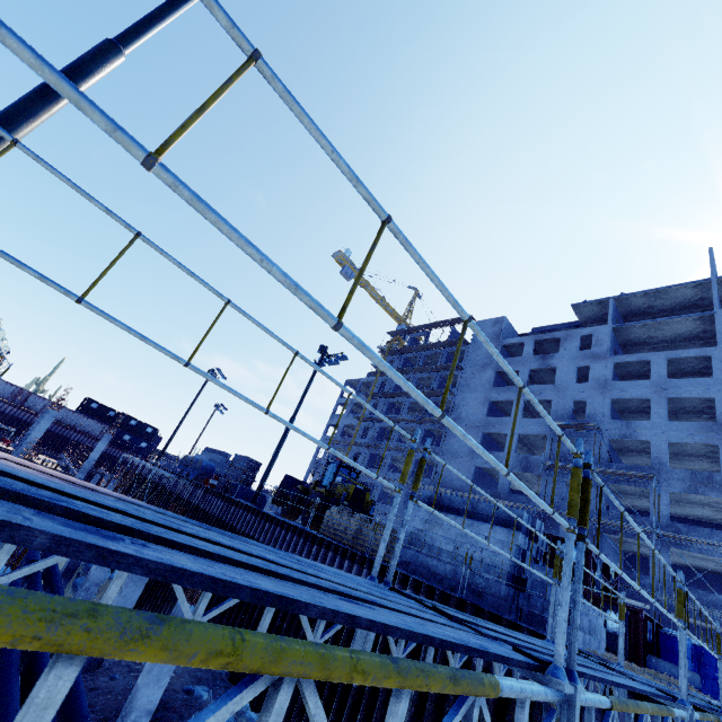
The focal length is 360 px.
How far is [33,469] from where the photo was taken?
1388mm

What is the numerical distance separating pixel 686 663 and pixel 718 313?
3923 centimetres

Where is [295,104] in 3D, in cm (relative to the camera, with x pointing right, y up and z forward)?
(-20, 78, 110)

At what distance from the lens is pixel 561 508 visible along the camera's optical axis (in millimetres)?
31156

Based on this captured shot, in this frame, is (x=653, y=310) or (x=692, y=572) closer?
(x=692, y=572)

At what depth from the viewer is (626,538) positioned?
89.6ft

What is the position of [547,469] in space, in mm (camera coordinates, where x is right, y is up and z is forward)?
(17261, -10065, 33375)

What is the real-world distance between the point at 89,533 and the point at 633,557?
43878mm

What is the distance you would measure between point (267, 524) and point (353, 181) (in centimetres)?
1915

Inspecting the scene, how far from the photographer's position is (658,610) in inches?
947

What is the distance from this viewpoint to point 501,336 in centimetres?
4659

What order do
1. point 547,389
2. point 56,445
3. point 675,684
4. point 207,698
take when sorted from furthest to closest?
point 56,445
point 547,389
point 207,698
point 675,684

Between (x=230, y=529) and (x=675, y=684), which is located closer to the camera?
(x=675, y=684)

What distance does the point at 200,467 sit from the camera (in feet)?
96.5

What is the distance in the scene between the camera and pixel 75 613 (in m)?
0.64

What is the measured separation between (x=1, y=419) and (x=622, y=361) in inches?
2895

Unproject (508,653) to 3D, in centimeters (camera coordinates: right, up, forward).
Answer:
(78, -155, 191)

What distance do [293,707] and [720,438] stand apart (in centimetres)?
3305

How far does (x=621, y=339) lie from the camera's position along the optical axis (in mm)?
38312

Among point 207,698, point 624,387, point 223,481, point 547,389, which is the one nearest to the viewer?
point 207,698

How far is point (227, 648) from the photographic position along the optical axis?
80 centimetres

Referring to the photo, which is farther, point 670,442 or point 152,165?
point 670,442

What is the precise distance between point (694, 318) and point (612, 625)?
93.0ft
